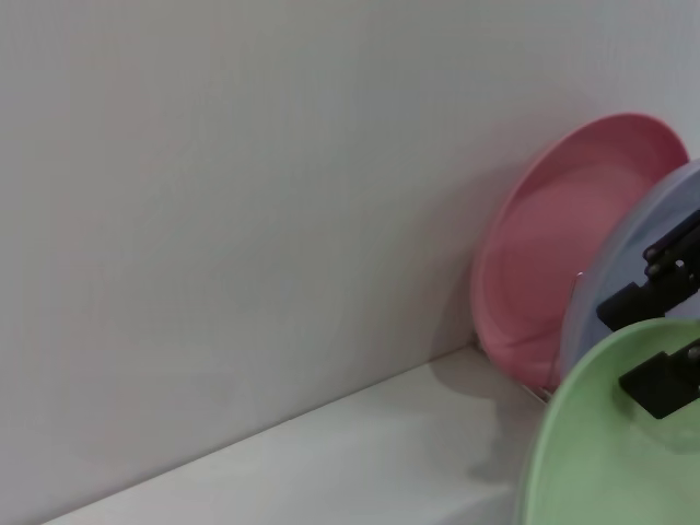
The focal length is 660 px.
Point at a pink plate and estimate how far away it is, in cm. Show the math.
Location: (560, 212)
Endpoints: (491, 359), (635, 114)
Size in pixels = sqrt((635 - 491)**2 + (359 - 114)**2) = 284 px
Physical size ~ 18.3 cm
Distance from the camera = focal length * physical size / size in pixels = 660 * 18.3 / 284 = 42.5 cm
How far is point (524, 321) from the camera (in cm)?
47.5
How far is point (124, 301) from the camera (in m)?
0.37
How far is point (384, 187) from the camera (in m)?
0.42
